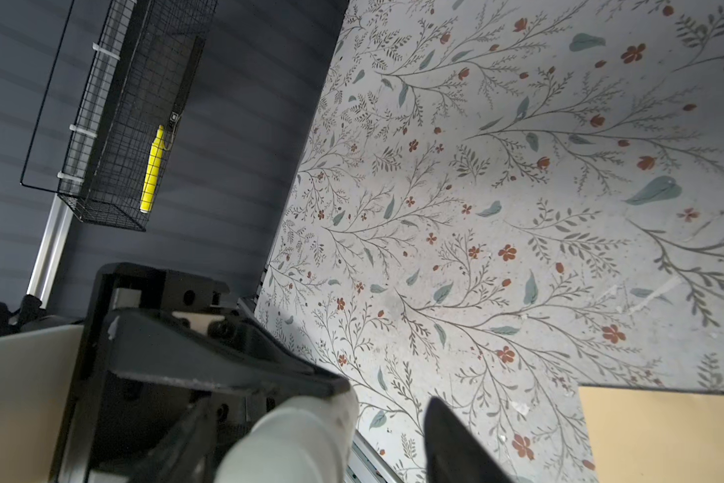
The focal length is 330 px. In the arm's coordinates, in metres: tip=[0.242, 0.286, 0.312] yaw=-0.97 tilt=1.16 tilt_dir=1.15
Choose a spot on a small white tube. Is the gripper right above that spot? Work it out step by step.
Small white tube: pixel (283, 461)
Going straight down, the gripper lands at: (339, 413)
Error right in the picture ≈ 0.021 m (measured in the arm's xy plane; from this camera angle, the point appears left of the landing spot)
Error up in the picture ≈ -0.005 m
Picture right, in the arm's axes = (cos(yaw), sin(yaw)) = (cos(-0.97), sin(-0.97)) = (0.565, -0.825)
Picture up, in the arm's axes = (-sin(yaw), cos(yaw)) = (0.825, 0.565)
Move = error right * picture right + error up * picture up = 0.021 * (0.565, -0.825) + (-0.005) * (0.825, 0.565) = (0.008, -0.020) m
Goal = tip + move = (0.242, 0.286) + (0.008, -0.020) = (0.250, 0.266) m
Length of the move = sqrt(0.008^2 + (-0.020)^2) = 0.022 m
Lined up (within 0.02 m)? 0.022 >= 0.02, so no
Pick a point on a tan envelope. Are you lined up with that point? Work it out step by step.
Tan envelope: pixel (694, 454)
Going straight down, the gripper lands at: (339, 413)
Error right in the picture ≈ 0.044 m
Error up in the picture ≈ -0.034 m
Picture right, in the arm's axes = (cos(yaw), sin(yaw)) = (cos(-0.97), sin(-0.97)) = (0.565, -0.825)
Picture up, in the arm's axes = (-sin(yaw), cos(yaw)) = (0.825, 0.565)
Move = error right * picture right + error up * picture up = 0.044 * (0.565, -0.825) + (-0.034) * (0.825, 0.565) = (-0.003, -0.056) m
Goal = tip + move = (0.242, 0.286) + (-0.003, -0.056) = (0.239, 0.230) m
Length of the move = sqrt((-0.003)^2 + (-0.056)^2) = 0.056 m
Lined up (within 0.02 m)? 0.056 >= 0.02, so no
